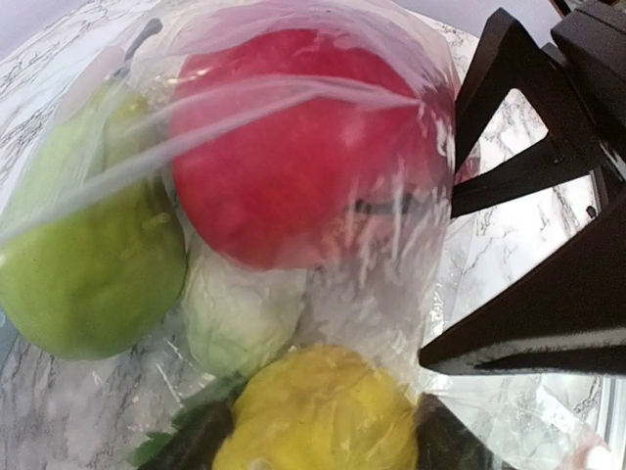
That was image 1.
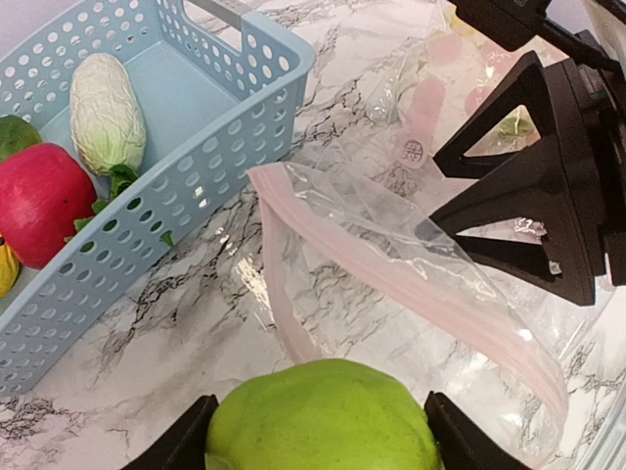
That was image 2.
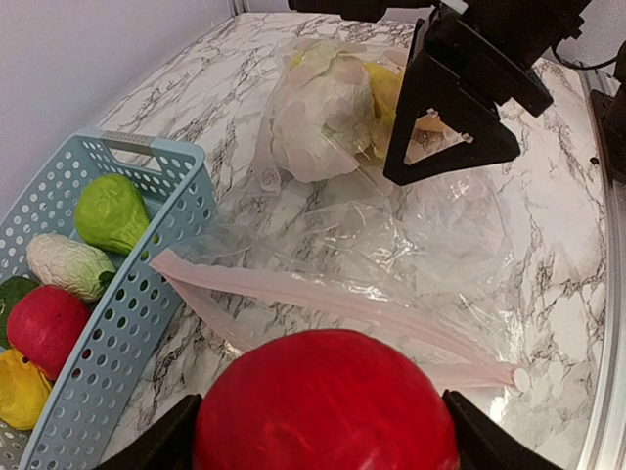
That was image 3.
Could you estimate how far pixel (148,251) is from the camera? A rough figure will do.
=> Around 196 millimetres.
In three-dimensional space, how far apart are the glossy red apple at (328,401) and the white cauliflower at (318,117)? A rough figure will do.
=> Around 217 millimetres.
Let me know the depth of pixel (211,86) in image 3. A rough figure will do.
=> Around 432 millimetres.
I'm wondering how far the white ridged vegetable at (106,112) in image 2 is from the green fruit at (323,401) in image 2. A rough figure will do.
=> Around 209 millimetres.
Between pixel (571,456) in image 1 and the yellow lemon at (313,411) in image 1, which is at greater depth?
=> Pixel (571,456) in image 1.
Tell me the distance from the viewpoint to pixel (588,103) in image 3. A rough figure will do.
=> Around 341 millimetres.
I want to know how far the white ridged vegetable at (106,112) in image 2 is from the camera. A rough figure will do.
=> Around 170 millimetres.
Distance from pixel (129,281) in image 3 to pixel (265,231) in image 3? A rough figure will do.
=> Around 125 millimetres.
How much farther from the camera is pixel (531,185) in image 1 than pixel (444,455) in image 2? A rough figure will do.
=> 34 millimetres.
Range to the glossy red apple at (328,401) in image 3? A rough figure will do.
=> Around 62 millimetres.
